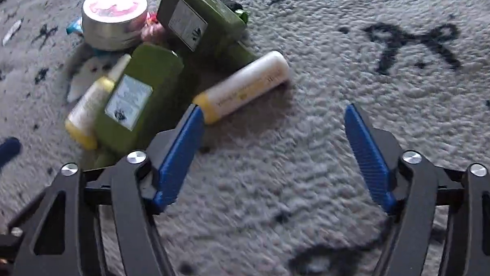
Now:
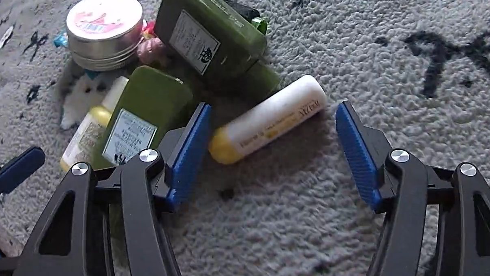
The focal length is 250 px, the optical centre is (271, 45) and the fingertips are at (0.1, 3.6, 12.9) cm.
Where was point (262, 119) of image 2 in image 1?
[236, 84]
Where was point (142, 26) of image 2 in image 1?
[146, 16]
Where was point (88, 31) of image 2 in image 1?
[102, 15]
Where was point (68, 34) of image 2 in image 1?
[83, 18]
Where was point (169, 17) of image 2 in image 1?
[168, 6]
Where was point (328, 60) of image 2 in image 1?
[296, 43]
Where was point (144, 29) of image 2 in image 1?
[147, 18]
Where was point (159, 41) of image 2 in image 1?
[160, 26]
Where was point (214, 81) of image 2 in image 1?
[201, 56]
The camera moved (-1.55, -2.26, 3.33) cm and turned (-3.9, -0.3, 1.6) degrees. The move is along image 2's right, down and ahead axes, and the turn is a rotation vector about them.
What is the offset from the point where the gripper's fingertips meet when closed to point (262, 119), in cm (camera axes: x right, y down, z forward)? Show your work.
Same point in image 1: (236, 84)
Lens distortion: small
Corrected for the turn = (236, 84) rotated by (3.9, 0.3, -1.6) degrees = (238, 68)
Disparity in y = 68 - 119 = -51 px
Pixels from centre = 68 - 45 = 23 px
Depth = (focal length × move down - pixels from centre × move ahead) / disparity = (250 × (-2.26) - 23 × 3.33) / (-51) = (-565 - 76.59) / (-51) = -641.59 / (-51) = 12.6 cm
Right of the camera = (x - centre x) × depth / focal length = (262 - 271) × 12.6 / 250 = -0.5 cm
Down from the camera = (y - centre y) × depth / focal length = (119 - 45) × 12.6 / 250 = 3.7 cm
From the fingertips = (right, down, depth) - fingertips = (-0.5, 3.7, 12.6) - (0.1, 3.6, 12.9) = (-0.6, 0.1, -0.3) cm
Is that point where the fingertips would close? yes
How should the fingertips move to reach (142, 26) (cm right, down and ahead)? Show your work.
Same point in image 1: (146, 16)
Lens distortion: large, but it has little effect on this depth
Corrected for the turn = (146, 16) rotated by (3.9, 0.3, -1.6) degrees = (145, 2)
Disparity in y = 2 - 26 = -24 px
Pixels from centre = 2 - 45 = -43 px
Depth = (focal length × move down - pixels from centre × move ahead) / disparity = (250 × (-2.26) - (-43) × 3.33) / (-24) = (-565 - (-143.19)) / (-24) = -421.81 / (-24) = 17.6 cm
Right of the camera ≈ -10.0 cm
Down from the camera ≈ -1.5 cm
From the fingertips = (right, down, depth) - fingertips = (-10.0, -1.5, 17.6) - (0.1, 3.6, 12.9) = (-10.1, -5.1, 4.7) cm
Is that point where the fingertips would close? no
